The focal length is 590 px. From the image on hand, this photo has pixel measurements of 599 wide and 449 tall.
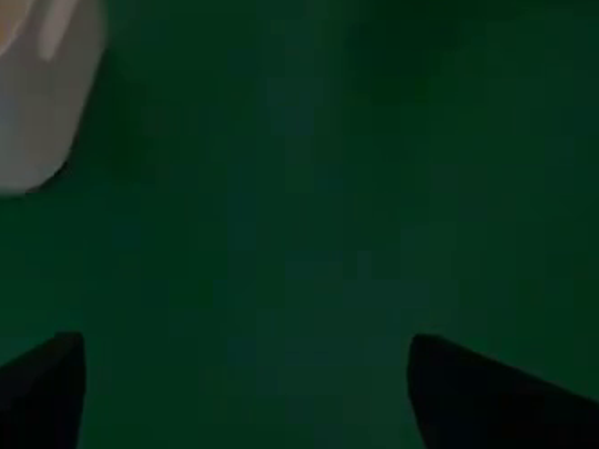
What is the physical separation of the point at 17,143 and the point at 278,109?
0.406ft

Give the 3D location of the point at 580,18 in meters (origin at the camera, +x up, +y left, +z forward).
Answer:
(0.102, -0.138, 0.325)

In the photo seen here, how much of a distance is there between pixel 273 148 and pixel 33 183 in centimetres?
11.3

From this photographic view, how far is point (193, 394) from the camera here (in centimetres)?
21.7

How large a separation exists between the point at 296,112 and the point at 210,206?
0.217 feet

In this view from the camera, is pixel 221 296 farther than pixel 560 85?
No

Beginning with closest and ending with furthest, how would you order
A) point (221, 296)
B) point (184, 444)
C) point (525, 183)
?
1. point (184, 444)
2. point (221, 296)
3. point (525, 183)

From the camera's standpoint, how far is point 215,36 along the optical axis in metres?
0.317

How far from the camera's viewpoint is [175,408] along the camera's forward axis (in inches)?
8.41

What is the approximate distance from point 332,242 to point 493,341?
0.238ft

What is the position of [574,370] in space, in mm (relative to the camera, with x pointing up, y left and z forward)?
(-54, -99, 229)

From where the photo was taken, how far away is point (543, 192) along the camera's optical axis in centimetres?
27.0

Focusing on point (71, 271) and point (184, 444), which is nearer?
point (184, 444)

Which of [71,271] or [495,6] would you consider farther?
[495,6]

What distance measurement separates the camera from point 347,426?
214 millimetres

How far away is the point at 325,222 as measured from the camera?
258 millimetres

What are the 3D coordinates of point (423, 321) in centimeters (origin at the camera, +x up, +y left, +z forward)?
(-3.8, -4.7, 23.6)

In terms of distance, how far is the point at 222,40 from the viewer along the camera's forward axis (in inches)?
12.41

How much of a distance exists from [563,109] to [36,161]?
0.793ft

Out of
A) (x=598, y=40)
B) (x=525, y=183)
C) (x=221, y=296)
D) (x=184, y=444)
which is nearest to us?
(x=184, y=444)

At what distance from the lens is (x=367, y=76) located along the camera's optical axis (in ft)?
0.994

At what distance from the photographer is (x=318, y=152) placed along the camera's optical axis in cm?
27.8

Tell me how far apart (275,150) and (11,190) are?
125 millimetres
